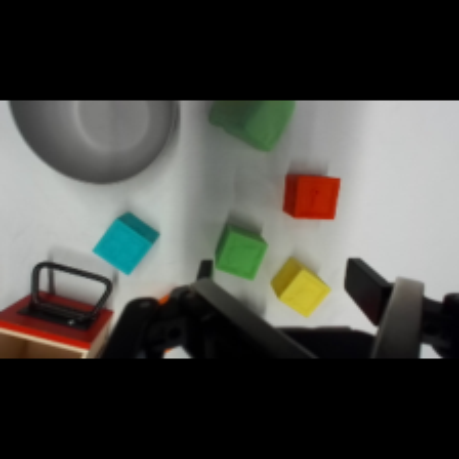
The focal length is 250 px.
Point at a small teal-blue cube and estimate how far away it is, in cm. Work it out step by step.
Location: (126, 242)
Edges: (109, 230), (144, 255)
Span in the image = √((144 − 109)² + (255 − 230)²) = 43 px
True span ≈ 5.4 cm
Depth = focal length × true span / span in the image = 250 × 5.4 / 43 = 31.4 cm
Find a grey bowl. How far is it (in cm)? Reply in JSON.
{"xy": [97, 138], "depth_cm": 33.4}
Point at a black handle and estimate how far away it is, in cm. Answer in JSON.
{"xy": [64, 291], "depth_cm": 38.1}
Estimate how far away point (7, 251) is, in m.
0.360
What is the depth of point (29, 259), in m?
0.366
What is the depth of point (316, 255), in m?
0.403
